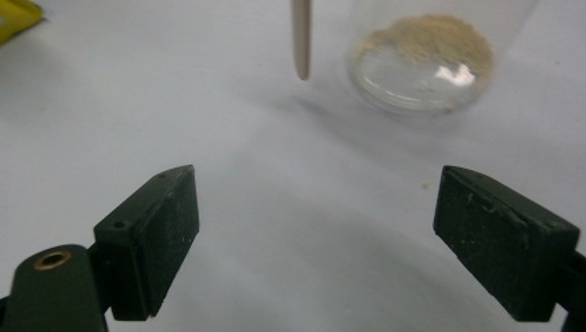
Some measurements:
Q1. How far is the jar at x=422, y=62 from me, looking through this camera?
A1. 17.6 cm

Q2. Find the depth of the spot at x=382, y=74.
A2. 17.5 cm

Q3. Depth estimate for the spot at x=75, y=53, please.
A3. 21.9 cm

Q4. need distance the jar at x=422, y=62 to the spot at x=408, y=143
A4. 5.9 cm

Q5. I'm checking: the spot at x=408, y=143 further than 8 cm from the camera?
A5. yes

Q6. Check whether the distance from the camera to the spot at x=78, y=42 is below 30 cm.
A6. yes

